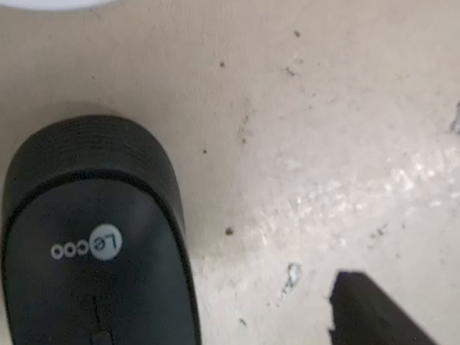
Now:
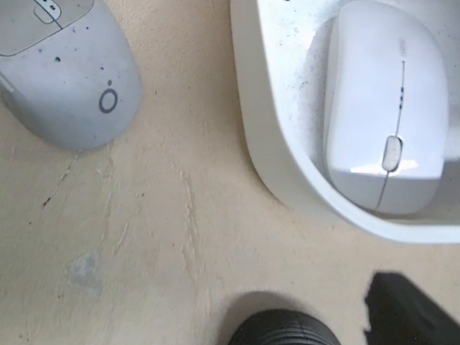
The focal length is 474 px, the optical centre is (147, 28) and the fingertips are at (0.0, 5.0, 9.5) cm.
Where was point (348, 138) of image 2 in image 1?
out of view
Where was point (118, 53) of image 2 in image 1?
out of view
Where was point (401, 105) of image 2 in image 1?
out of view
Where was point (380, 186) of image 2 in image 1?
out of view
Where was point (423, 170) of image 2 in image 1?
out of view
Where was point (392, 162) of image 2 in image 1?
out of view
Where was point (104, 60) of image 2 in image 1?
out of view
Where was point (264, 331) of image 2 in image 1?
[27, 159]
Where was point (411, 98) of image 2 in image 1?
out of view
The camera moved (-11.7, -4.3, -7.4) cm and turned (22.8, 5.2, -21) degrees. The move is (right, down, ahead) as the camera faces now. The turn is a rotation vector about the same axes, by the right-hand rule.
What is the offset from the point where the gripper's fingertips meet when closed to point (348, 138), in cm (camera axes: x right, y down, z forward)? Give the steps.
In image 1: out of view, so can't triangulate
Depth by eye ~ 22.9 cm
Right of the camera ~ 9.8 cm
Down from the camera ~ 5.0 cm
From the fingertips = (right, down, depth) - fingertips = (9.8, 5.0, 22.9) - (0.0, 5.0, 9.5) = (9.8, 0.0, 13.4) cm
If I closed now, would that point be between the fingertips? no
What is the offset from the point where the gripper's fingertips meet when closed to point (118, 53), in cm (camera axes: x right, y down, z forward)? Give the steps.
In image 1: out of view, so can't triangulate
Depth by eye ~ 22.2 cm
Right of the camera = (x - centre x) * depth / focal length = (118 - 147) * 22.2 / 474 = -1.4 cm
Down from the camera = (y - centre y) * depth / focal length = (53 - 28) * 22.2 / 474 = 1.2 cm
From the fingertips = (right, down, depth) - fingertips = (-1.4, 1.2, 22.2) - (0.0, 5.0, 9.5) = (-1.4, -3.8, 12.7) cm
If I closed now, would that point be between the fingertips? no
